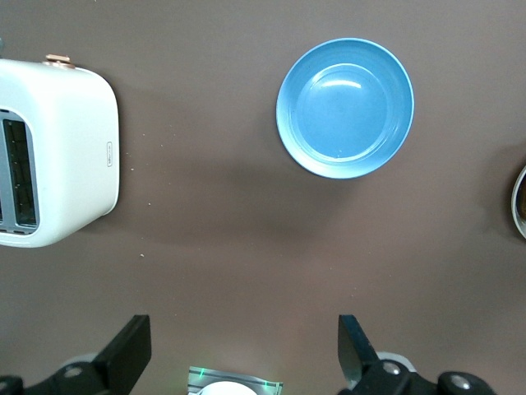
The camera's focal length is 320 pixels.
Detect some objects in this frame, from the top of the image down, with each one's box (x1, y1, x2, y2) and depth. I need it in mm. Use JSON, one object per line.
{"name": "blue plate", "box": [276, 39, 414, 179], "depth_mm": 481}
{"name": "white toaster", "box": [0, 55, 119, 247], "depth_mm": 371}

